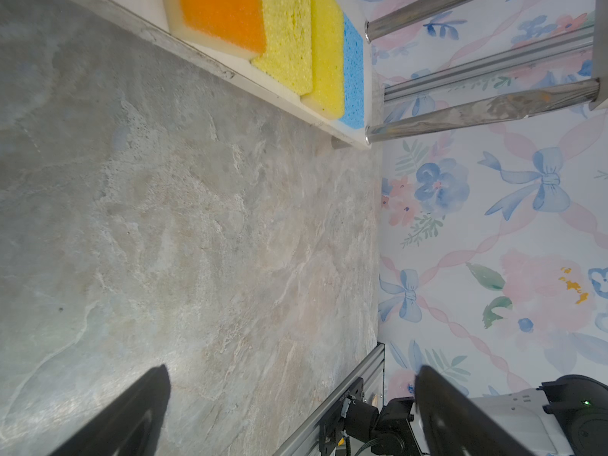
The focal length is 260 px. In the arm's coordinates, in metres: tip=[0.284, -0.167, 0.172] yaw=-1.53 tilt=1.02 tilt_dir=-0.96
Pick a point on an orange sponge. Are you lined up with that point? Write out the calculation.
Orange sponge: at (222, 23)
Going straight down, the gripper lands at: (108, 309)
Offset right in the image ≈ 0.030 m
Offset up in the image ≈ 0.178 m
Image right, in the arm's axes = (cos(yaw), sin(yaw)) = (cos(-1.53), sin(-1.53)) = (0.041, -0.999)
Image up, in the arm's axes = (-sin(yaw), cos(yaw)) = (0.999, 0.041)
Move = offset right × image right + offset up × image up = 0.030 × (0.041, -0.999) + 0.178 × (0.999, 0.041) = (0.179, -0.023) m
New position = tip + move = (0.284, -0.167) + (0.179, -0.023) = (0.463, -0.190) m
Distance to move = √(0.179² + (-0.023)²) = 0.180 m
Lined up (within 0.02 m)? 0.180 ≥ 0.02, so no
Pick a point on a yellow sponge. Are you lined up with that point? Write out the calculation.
Yellow sponge: at (285, 62)
Going straight down, the gripper lands at: (108, 309)
Offset right in the image ≈ 0.102 m
Offset up in the image ≈ 0.193 m
Image right, in the arm's axes = (cos(yaw), sin(yaw)) = (cos(-1.53), sin(-1.53)) = (0.041, -0.999)
Image up, in the arm's axes = (-sin(yaw), cos(yaw)) = (0.999, 0.041)
Move = offset right × image right + offset up × image up = 0.102 × (0.041, -0.999) + 0.193 × (0.999, 0.041) = (0.197, -0.094) m
New position = tip + move = (0.284, -0.167) + (0.197, -0.094) = (0.481, -0.261) m
Distance to move = √(0.197² + (-0.094)²) = 0.218 m
Lined up (within 0.02 m)? 0.218 ≥ 0.02, so no
